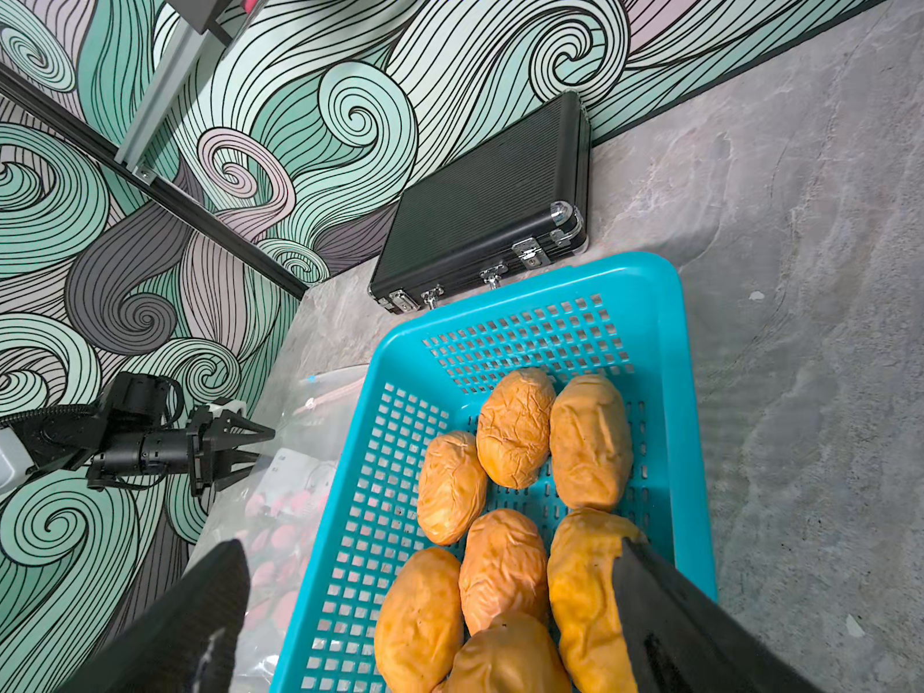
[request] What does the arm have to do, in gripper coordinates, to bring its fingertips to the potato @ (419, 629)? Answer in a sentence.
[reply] It's 0.010 m left, 0.201 m down and 0.098 m forward in the gripper's frame.
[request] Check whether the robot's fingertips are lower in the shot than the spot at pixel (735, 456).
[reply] Yes.
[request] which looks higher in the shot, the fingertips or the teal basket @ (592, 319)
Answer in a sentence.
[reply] The teal basket @ (592, 319) is higher in the shot.
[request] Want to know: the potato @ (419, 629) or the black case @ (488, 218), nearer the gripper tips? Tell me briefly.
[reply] Go with the potato.
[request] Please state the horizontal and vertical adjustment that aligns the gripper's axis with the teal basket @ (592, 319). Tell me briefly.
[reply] You'd move 0.116 m right and 0.025 m down.
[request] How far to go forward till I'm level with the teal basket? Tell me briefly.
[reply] 0.202 m forward.
